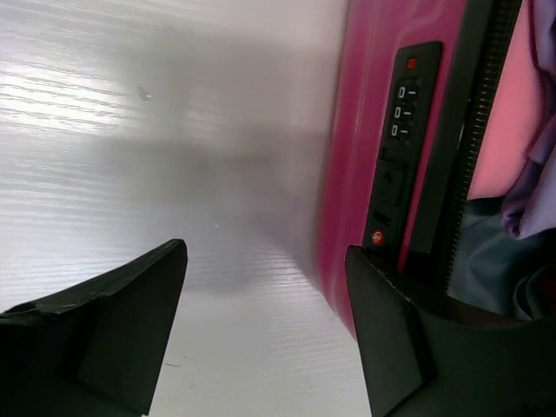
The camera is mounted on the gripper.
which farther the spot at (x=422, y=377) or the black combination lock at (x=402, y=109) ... the black combination lock at (x=402, y=109)
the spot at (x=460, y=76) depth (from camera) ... 4 inches
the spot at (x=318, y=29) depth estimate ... 7 inches
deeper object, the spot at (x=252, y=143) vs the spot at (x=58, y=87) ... the spot at (x=252, y=143)
